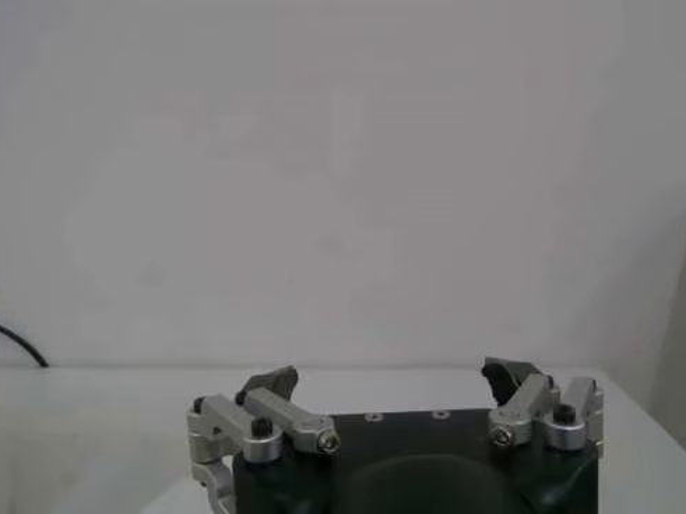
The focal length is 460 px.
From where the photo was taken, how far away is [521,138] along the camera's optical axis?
0.500m

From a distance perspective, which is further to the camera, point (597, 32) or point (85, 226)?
point (85, 226)

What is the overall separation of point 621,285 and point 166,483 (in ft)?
1.714

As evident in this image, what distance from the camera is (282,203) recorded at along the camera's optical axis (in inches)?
21.52

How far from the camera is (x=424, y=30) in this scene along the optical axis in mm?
484

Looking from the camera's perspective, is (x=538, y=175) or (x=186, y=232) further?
(x=186, y=232)

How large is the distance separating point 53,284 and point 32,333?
0.079 metres

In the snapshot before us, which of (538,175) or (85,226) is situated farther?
(85,226)

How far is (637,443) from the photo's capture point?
1.316 ft

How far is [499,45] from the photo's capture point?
48.0 cm

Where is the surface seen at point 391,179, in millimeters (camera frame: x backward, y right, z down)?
(-526, 56, -88)

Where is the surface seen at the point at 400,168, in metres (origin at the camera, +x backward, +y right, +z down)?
(-0.522, 0.066, -0.100)

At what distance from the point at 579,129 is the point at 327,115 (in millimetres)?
277

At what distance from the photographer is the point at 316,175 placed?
1.752 feet

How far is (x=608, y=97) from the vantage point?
1.574 feet

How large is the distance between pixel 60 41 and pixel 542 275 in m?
0.611

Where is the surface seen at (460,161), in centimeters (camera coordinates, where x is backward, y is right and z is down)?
(-51.3, 13.2, -10.7)

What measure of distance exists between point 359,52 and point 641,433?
1.562ft

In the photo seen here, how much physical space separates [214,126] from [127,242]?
0.596ft

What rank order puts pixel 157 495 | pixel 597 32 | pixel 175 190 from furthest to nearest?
pixel 175 190 → pixel 597 32 → pixel 157 495

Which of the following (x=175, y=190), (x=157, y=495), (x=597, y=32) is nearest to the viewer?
(x=157, y=495)

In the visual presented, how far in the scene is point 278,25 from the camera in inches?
19.69

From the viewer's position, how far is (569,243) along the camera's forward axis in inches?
20.57
